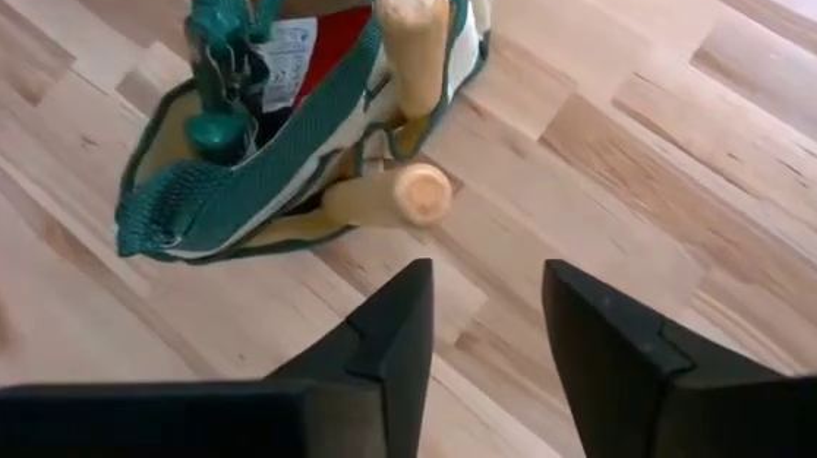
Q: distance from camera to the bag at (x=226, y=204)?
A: The depth is 139 mm.
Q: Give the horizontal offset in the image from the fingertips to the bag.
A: Estimate: 77 mm to the left.
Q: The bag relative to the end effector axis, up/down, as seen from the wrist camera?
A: Approximately 5 mm up.
